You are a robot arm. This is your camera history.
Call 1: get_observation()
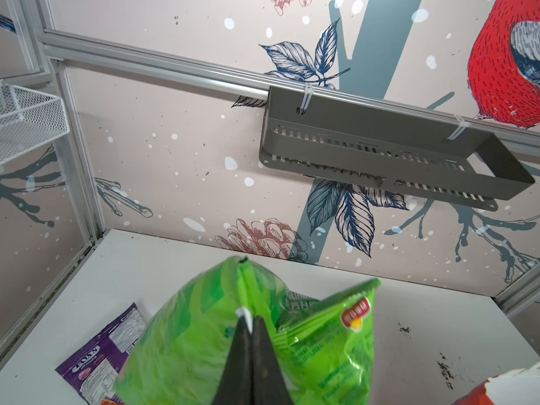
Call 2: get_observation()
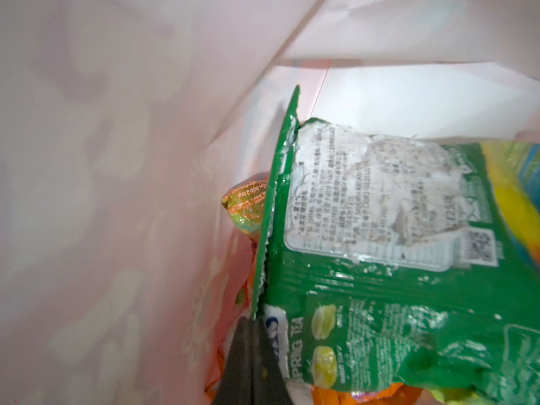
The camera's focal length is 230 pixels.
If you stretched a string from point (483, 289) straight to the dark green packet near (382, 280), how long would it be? I'd say 3.3 cm.
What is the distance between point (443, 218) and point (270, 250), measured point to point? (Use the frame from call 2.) That's roughly 6.5 cm.
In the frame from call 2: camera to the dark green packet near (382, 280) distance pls Around 8.8 cm.
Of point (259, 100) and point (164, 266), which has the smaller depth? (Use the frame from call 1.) The closer one is point (259, 100).
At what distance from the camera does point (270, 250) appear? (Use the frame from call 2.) It's about 9.2 cm away.
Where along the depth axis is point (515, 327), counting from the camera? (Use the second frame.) The depth is 8.5 cm.
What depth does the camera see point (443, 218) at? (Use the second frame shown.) It's 9.1 cm away.
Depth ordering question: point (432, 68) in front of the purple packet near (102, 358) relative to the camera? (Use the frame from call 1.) no
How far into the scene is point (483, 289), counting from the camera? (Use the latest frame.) It's 8.7 cm away.
